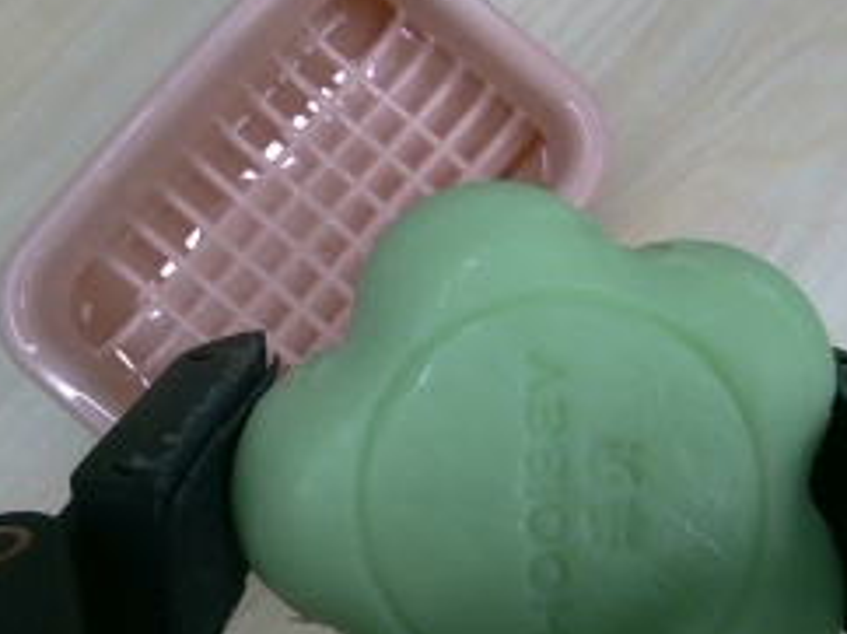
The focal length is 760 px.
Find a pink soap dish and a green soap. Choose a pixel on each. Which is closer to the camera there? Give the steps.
Pink soap dish: at (362, 92), depth ~ 17.7 cm
Green soap: at (523, 506), depth ~ 7.3 cm
Compare the depths: 7.3 < 17.7
Closer to the camera: green soap
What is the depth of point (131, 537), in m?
0.07
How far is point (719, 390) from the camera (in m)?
0.07
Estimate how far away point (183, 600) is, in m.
0.07
